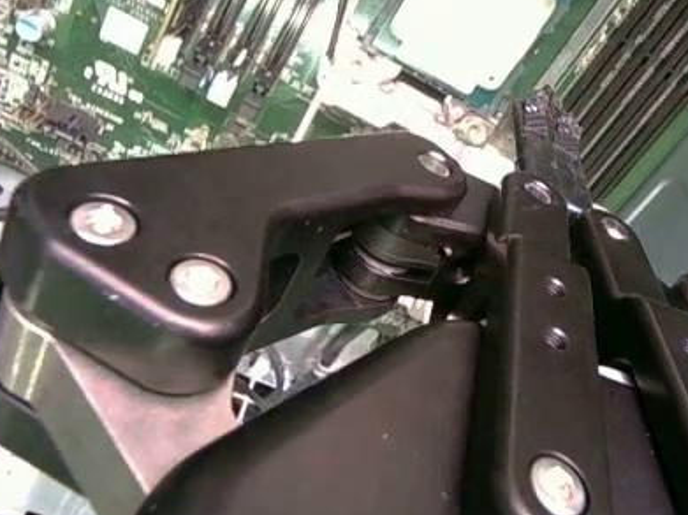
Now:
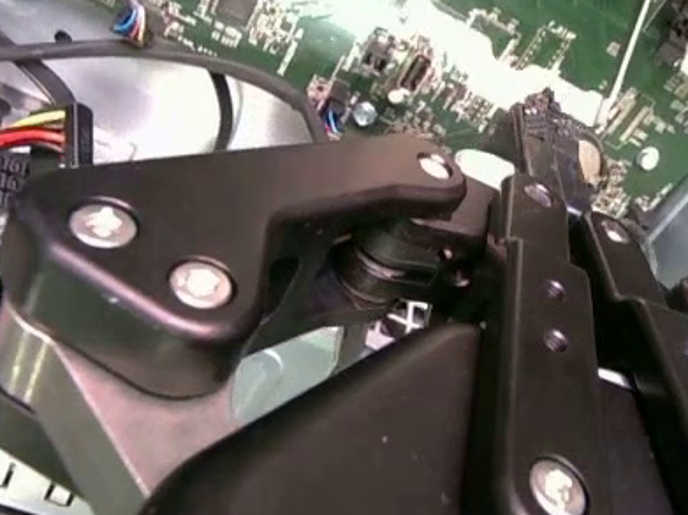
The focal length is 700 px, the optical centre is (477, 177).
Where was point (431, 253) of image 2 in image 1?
moved
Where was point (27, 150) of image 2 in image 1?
out of view
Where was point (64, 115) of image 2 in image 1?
out of view
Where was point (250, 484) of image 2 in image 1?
on the gripper
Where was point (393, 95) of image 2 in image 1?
hidden
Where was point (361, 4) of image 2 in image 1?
hidden
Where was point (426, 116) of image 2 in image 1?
hidden
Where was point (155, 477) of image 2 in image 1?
on the gripper
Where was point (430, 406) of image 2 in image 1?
on the gripper
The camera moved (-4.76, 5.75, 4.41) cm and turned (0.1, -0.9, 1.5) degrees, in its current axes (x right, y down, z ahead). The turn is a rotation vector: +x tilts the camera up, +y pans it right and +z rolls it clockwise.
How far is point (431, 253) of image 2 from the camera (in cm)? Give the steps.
Same point in image 1: it moved, so can't triangulate
Depth by eye ≈ 11.2 cm
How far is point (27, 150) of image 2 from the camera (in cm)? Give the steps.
Same point in image 1: out of view, so can't triangulate
Depth by eye ≈ 20.3 cm
